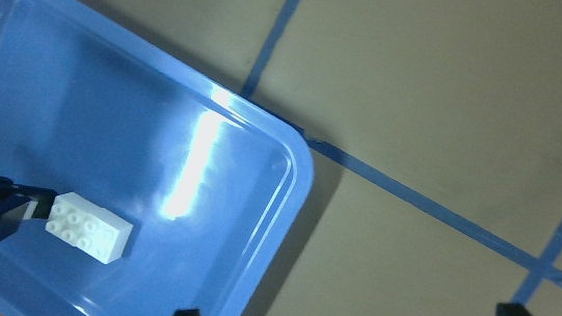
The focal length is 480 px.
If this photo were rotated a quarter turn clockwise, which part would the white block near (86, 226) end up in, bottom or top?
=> Top.
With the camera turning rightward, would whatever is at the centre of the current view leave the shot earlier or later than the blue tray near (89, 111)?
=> Later.
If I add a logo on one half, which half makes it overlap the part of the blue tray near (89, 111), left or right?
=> Left.
